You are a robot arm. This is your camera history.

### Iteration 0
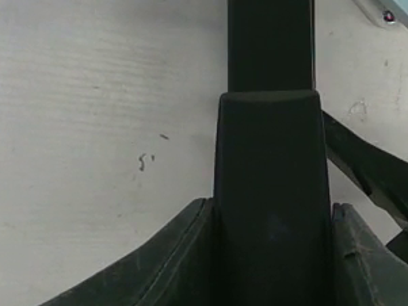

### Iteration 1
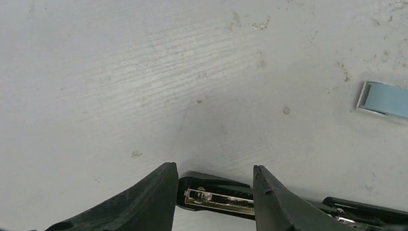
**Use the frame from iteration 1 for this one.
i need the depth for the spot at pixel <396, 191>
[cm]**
Roughly 27.4 cm from the viewpoint.

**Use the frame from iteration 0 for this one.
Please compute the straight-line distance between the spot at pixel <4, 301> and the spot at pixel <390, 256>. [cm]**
Approximately 24.5 cm.

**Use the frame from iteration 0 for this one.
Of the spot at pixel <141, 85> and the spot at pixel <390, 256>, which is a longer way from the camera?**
It's the spot at pixel <141, 85>.

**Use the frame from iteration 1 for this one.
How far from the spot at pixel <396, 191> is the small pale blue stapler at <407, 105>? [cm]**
Looks like 9.5 cm.

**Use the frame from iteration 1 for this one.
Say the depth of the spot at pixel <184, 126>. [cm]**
Estimated at 27.0 cm.

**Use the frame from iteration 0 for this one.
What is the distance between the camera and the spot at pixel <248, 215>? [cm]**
13.8 cm from the camera.

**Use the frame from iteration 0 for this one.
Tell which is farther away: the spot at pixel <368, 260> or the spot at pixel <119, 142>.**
The spot at pixel <119, 142> lies farther out.

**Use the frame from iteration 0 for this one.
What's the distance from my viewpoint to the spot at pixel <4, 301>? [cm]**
It's roughly 30.1 cm from the lens.

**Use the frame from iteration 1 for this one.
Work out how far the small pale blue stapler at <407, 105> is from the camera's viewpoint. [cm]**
It's 22.9 cm away.

